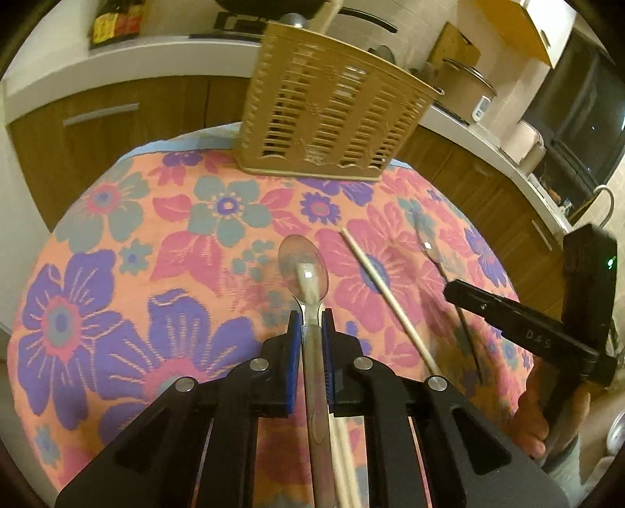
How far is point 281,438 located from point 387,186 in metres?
0.30

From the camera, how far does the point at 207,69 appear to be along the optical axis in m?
0.22

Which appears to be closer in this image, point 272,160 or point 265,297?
point 265,297

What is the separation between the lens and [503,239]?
776mm

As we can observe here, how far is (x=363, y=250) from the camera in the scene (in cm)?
21.1

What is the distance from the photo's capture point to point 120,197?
0.492ft

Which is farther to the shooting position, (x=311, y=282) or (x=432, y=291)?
(x=432, y=291)

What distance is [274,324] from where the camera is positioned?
145 millimetres

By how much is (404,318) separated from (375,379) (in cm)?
12.2

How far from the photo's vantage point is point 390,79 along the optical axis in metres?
0.16

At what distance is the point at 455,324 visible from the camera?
0.20 m

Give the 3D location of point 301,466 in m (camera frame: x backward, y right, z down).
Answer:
(-0.099, -0.006, 0.118)

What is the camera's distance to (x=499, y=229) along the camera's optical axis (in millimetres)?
788

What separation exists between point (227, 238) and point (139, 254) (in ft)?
0.22

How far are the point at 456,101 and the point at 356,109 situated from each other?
0.87 m

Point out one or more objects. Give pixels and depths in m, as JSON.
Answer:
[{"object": "metal spoon", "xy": [305, 273], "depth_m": 0.152}, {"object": "basket", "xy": [332, 113], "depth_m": 0.187}]

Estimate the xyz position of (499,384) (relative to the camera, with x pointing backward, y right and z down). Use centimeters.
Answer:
(-17.6, 20.5, 13.7)
